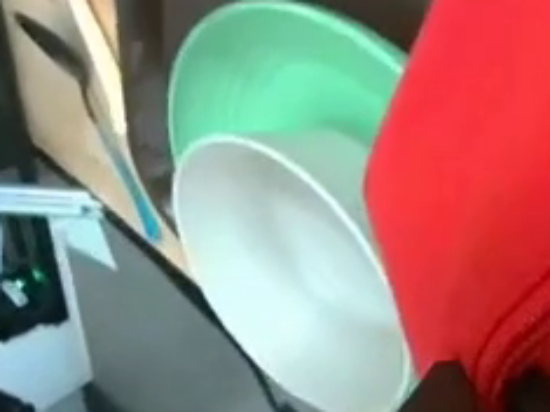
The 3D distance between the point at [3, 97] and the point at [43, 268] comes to 247 mm.
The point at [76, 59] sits 614 mm from the camera.
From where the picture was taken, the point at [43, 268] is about 913 mm away.
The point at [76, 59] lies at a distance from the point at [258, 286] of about 254 mm.
